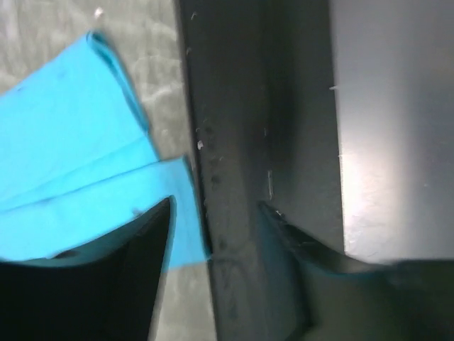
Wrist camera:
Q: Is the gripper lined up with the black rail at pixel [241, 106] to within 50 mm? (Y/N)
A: Y
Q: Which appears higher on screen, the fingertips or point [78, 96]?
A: point [78, 96]
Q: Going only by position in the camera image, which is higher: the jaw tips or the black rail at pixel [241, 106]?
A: the black rail at pixel [241, 106]
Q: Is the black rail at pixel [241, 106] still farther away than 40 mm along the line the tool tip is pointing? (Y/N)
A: Y
